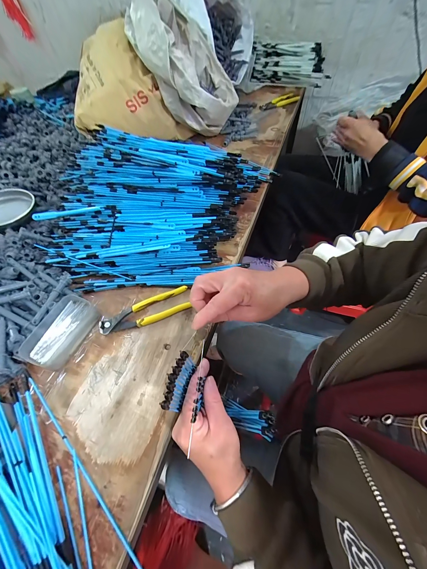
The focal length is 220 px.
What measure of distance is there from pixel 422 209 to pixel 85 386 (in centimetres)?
73.7

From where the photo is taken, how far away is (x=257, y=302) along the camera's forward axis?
0.775 ft

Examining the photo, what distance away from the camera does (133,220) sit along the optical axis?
463 mm

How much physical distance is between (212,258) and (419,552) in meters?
0.391

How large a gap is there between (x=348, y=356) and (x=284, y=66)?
1240 millimetres

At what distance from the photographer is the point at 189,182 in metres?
0.445

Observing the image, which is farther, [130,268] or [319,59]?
[319,59]

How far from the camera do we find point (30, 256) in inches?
18.13

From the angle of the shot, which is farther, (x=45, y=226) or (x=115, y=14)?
(x=115, y=14)

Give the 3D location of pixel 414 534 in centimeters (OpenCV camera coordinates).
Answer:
(11.1, 13.8, 12.2)

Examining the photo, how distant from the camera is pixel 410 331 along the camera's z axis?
0.180 m

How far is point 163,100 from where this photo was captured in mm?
651

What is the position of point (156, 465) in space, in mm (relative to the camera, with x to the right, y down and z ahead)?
(-74, 235, 288)

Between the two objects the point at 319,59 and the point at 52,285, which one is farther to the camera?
the point at 319,59

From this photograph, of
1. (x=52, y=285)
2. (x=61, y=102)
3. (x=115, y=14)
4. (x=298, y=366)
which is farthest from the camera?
(x=115, y=14)

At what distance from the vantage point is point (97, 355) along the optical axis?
1.221 feet

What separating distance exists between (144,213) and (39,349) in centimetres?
31.0

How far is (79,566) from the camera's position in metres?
0.238

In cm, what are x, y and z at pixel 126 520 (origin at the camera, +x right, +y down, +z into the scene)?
(-10.2, 27.7, 26.0)

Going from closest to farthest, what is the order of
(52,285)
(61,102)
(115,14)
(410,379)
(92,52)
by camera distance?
(410,379) < (52,285) < (92,52) < (61,102) < (115,14)

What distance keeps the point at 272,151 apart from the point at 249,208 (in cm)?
28.3

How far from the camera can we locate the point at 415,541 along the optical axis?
0.120 meters

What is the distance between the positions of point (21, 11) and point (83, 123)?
1.857 m
